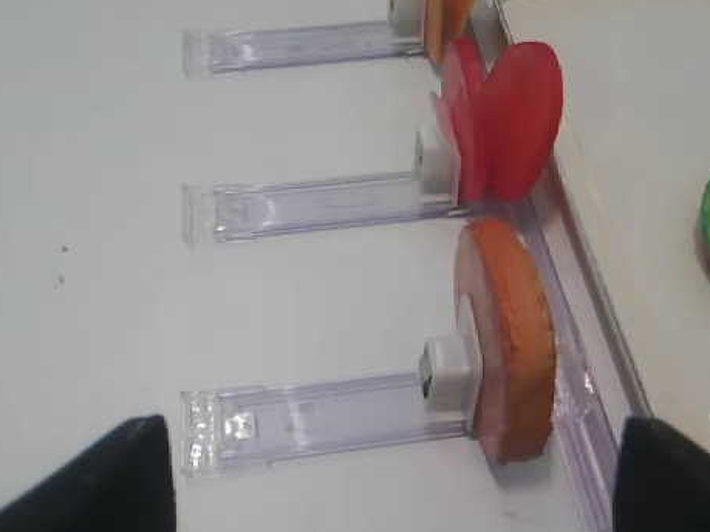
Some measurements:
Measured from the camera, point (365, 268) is 390 millimeters away.
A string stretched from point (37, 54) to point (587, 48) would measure 349 millimeters.
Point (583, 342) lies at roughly 359 millimeters from the camera.
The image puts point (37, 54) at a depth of 494 millimeters.
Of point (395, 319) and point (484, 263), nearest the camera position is point (484, 263).
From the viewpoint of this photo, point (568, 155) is 432 millimeters away.
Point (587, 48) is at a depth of 483 millimeters.
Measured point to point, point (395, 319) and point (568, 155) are 150 millimeters apart.
